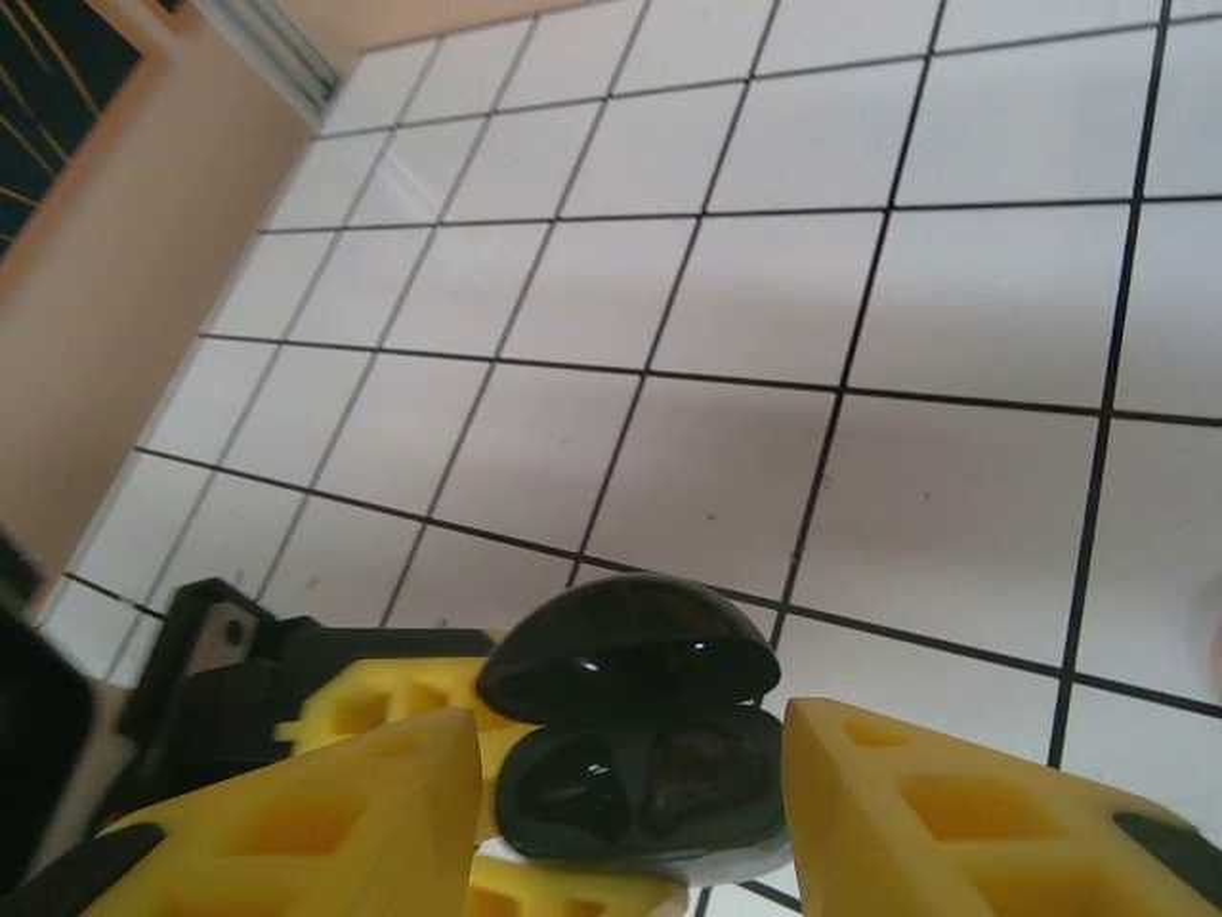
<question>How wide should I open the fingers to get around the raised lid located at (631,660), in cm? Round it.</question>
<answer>Just about 2cm.</answer>
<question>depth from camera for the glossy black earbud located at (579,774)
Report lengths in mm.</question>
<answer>About 114mm.</answer>
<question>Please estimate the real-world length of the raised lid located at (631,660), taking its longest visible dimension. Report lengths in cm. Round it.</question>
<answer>around 4cm</answer>
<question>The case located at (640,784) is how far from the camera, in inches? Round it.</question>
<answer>The depth is 4in.</answer>
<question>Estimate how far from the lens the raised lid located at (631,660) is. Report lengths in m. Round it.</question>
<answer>0.11m, roughly.</answer>
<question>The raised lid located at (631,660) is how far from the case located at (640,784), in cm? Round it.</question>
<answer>Somewhere around 2cm.</answer>
